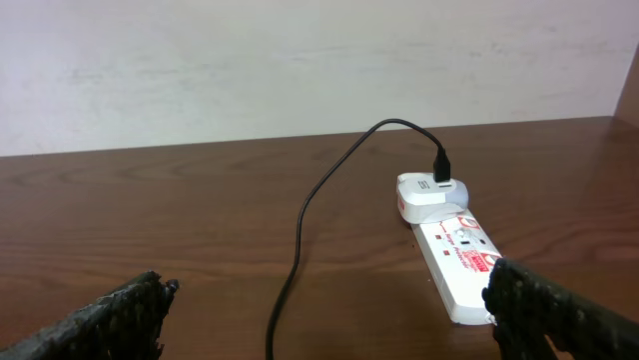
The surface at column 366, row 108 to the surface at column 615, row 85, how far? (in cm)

45.2 centimetres

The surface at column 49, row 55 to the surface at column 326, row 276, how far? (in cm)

60.9 centimetres

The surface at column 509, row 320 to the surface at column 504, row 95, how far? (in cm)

62.4 centimetres

